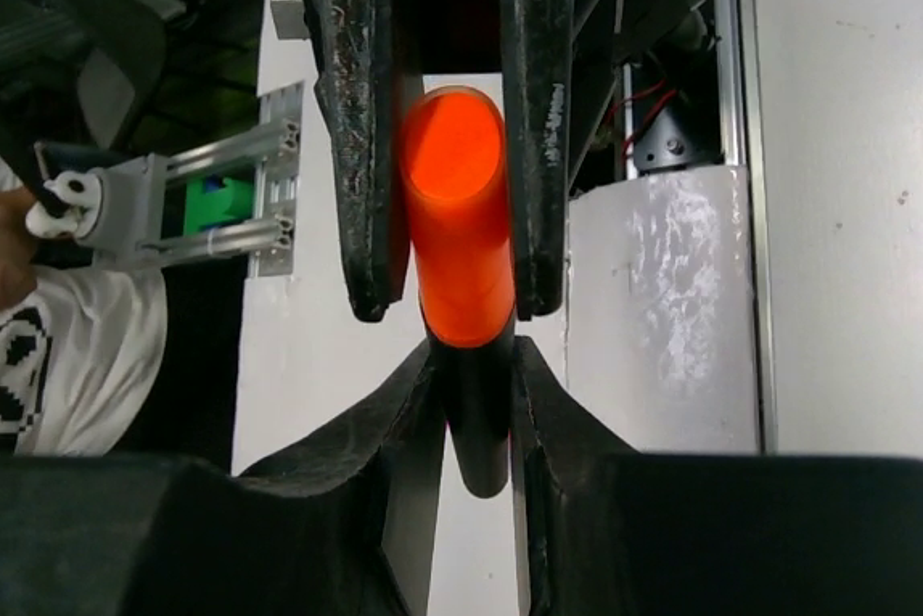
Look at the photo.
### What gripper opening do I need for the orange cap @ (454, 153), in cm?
1.5

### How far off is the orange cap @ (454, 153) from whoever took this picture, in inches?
3.6

